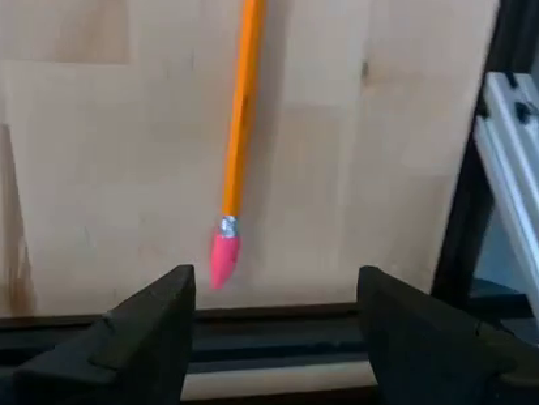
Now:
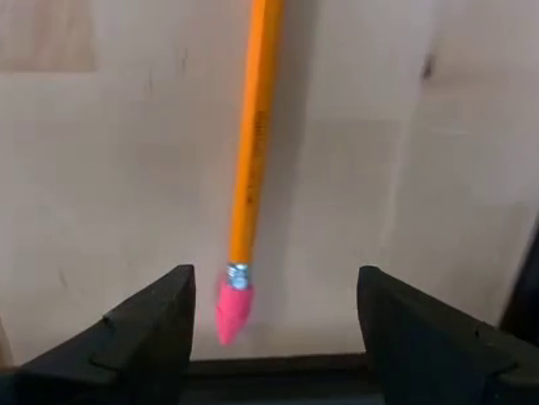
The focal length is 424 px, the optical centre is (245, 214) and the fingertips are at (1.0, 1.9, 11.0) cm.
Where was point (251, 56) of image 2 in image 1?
[241, 54]
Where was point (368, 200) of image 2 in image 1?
[327, 174]
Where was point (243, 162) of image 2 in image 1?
[234, 134]
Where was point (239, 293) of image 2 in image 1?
[229, 241]
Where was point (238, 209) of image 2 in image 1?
[229, 171]
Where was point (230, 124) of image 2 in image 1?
[224, 106]
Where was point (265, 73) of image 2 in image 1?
[251, 67]
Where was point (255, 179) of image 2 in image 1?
[242, 148]
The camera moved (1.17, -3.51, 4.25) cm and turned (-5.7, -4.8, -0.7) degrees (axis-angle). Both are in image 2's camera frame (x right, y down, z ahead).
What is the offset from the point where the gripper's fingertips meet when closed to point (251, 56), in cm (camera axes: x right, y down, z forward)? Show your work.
Match in image 1: (241, 54)
Lens distortion: small
Corrected for the turn = (241, 54) rotated by (5.7, 4.8, 0.7) degrees = (280, 3)
Parallax in y = 3 - 56 = -53 px
Pixels from centre = 3 - 214 = -211 px
Depth = (focal length * move down - pixels from centre * move ahead) / parallax = (424 * (-3.51) - (-211) * 4.25) / (-53) = (-1488.24 - (-896.75)) / (-53) = -591.49 / (-53) = 11.2 cm
Right of the camera = (x - centre x) * depth / focal length = (251 - 245) * 11.2 / 424 = 0.2 cm
Down from the camera = (y - centre y) * depth / focal length = (56 - 214) * 11.2 / 424 = -4.2 cm
Offset = (right, down, depth) - fingertips = (0.2, -4.2, 11.2) - (1.0, 1.9, 11.0) = (-0.8, -6.1, 0.2) cm
Between the fingers? no
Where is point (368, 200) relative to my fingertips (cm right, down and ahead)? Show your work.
Match in image 1: (327, 174)
Lens distortion: small
Corrected for the turn = (327, 174) rotated by (5.7, 4.8, 0.7) degrees = (367, 131)
Parallax in y = 131 - 200 = -69 px
Pixels from centre = 131 - 214 = -83 px
Depth = (focal length * move down - pixels from centre * move ahead) / parallax = (424 * (-3.51) - (-83) * 4.25) / (-69) = (-1488.24 - (-352.75)) / (-69) = -1135.49 / (-69) = 16.5 cm
Right of the camera = (x - centre x) * depth / focal length = (368 - 245) * 16.5 / 424 = 4.8 cm
Down from the camera = (y - centre y) * depth / focal length = (200 - 214) * 16.5 / 424 = -0.5 cm
Offset = (right, down, depth) - fingertips = (4.8, -0.5, 16.5) - (1.0, 1.9, 11.0) = (3.8, -2.4, 5.5) cm
Between the fingers? no
